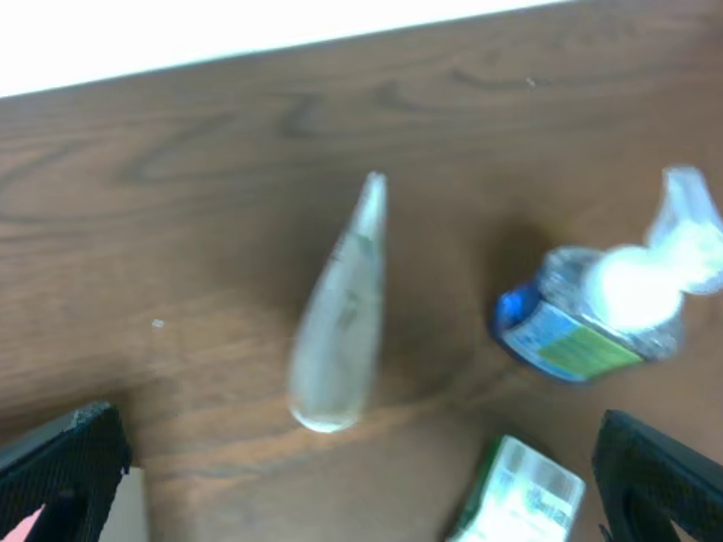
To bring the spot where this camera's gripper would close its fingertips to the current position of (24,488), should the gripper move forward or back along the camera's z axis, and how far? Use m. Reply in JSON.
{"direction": "back", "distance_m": 0.026}

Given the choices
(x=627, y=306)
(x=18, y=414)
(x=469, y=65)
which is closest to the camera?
(x=627, y=306)

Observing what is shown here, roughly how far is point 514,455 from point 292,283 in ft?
0.614

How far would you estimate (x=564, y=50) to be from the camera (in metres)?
0.484

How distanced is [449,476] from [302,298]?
0.156 m

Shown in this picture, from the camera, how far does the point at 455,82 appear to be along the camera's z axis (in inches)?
17.93

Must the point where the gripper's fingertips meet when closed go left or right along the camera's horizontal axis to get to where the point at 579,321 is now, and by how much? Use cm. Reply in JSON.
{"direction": "right", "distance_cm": 11.8}

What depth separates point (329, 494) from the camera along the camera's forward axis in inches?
12.06

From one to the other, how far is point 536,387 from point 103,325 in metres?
0.306

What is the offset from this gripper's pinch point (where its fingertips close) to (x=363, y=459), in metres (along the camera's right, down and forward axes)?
(0.003, 0.088, 0.221)

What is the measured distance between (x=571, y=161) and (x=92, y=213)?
1.306ft

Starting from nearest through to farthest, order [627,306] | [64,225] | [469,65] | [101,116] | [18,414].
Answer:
1. [627,306]
2. [18,414]
3. [64,225]
4. [101,116]
5. [469,65]

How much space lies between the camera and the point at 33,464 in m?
0.071

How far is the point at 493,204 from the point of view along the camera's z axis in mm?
405

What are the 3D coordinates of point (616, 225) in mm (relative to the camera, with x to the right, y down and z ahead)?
(211, -38, 407)

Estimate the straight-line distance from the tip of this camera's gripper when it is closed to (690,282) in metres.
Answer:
0.187

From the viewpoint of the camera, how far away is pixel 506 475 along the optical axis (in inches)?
11.53

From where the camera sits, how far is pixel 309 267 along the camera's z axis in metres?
0.367

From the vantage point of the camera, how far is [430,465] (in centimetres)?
31.8

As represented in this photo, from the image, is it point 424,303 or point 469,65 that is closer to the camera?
point 424,303

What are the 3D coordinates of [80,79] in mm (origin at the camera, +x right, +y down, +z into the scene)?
(-239, -164, 407)

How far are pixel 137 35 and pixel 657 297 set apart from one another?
41.1 centimetres

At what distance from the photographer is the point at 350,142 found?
1.368 feet

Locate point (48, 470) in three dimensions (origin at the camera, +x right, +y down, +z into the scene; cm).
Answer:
(-4.8, 3.1, 7.4)

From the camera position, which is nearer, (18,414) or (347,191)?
(18,414)

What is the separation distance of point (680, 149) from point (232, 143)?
1.310 ft

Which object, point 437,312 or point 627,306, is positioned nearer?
point 627,306
